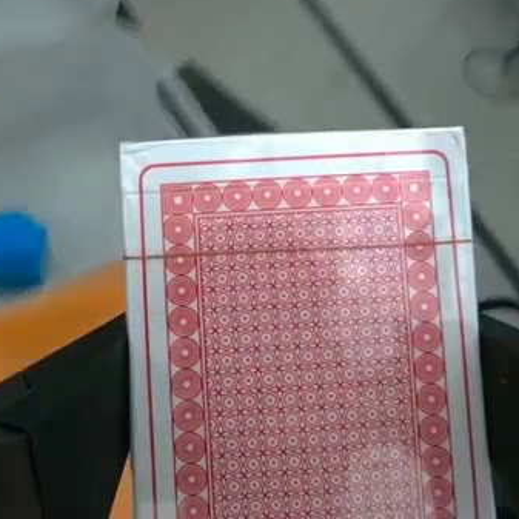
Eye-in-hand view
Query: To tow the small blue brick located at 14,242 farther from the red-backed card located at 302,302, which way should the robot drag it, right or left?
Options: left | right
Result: left
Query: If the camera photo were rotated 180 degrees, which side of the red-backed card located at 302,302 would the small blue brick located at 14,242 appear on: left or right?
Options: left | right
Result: right
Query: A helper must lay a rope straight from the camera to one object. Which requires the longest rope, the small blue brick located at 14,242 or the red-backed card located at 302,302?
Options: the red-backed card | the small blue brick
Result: the small blue brick
